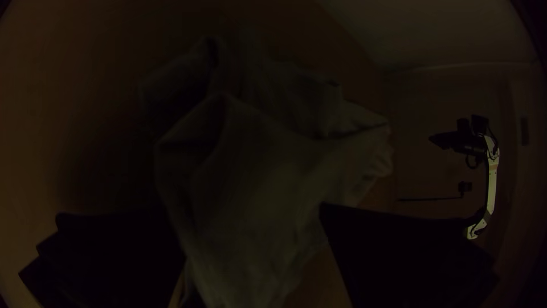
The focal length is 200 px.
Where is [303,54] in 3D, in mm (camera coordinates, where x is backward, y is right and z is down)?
(-237, 58, -138)

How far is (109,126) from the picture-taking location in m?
0.087

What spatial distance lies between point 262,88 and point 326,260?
0.754 ft

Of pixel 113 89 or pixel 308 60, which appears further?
pixel 308 60

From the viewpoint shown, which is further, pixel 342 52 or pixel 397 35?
pixel 397 35

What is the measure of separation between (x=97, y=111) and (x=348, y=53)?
49.1 centimetres

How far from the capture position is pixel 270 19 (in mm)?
195

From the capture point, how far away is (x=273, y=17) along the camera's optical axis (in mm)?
200

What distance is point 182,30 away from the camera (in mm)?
120

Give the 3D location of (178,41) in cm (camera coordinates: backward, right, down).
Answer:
(-11.9, -6.1, -8.5)

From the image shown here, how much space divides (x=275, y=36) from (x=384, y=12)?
0.448 meters

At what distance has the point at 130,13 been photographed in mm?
89

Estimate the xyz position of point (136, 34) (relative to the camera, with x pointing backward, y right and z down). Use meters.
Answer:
(-0.095, -0.086, -0.084)

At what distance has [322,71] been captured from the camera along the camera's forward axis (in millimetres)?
268

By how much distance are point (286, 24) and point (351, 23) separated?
37.9cm

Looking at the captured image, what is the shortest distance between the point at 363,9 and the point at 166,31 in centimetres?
51.7

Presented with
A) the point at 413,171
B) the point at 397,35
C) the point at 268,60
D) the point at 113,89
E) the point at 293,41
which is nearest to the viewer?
the point at 113,89

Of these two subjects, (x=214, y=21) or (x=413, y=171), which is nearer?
(x=214, y=21)

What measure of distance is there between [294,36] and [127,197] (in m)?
0.259

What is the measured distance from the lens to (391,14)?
1.165ft

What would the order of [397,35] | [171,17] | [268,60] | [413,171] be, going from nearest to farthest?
1. [171,17]
2. [268,60]
3. [397,35]
4. [413,171]

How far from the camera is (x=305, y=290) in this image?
199 mm

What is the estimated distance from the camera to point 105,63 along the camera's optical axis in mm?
82
